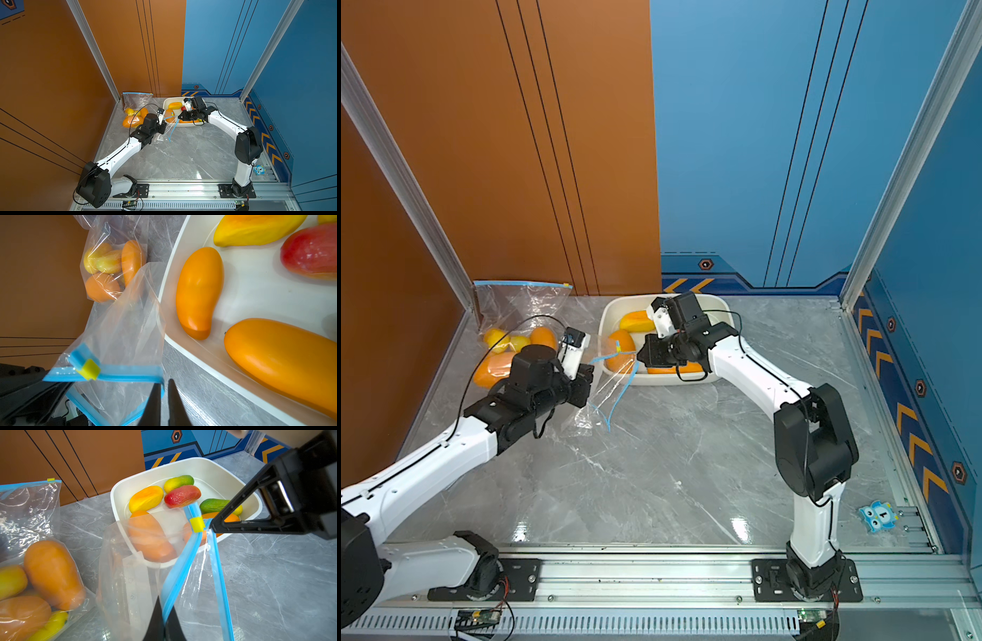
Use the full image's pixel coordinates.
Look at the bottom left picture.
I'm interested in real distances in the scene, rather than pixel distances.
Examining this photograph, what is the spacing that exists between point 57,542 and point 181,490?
0.34 m

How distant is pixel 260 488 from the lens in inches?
4.44

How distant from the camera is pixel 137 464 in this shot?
0.44m

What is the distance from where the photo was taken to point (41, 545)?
9.40 inches

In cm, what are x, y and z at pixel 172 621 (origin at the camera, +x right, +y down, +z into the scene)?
(0.4, 4.6, 6.6)

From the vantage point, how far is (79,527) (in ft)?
1.17

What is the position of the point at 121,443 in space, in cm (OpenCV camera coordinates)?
(-13.8, -26.8, 37.4)

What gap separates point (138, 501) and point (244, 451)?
2.096 ft

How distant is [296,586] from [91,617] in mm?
454

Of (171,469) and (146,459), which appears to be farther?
(146,459)

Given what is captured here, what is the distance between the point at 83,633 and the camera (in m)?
0.23

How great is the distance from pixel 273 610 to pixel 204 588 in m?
0.14

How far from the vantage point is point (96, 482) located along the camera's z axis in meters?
0.42

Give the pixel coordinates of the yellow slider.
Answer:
(197, 524)

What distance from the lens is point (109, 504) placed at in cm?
40.6

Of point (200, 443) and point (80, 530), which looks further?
point (200, 443)

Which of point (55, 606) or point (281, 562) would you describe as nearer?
point (55, 606)

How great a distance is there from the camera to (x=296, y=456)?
0.09 meters
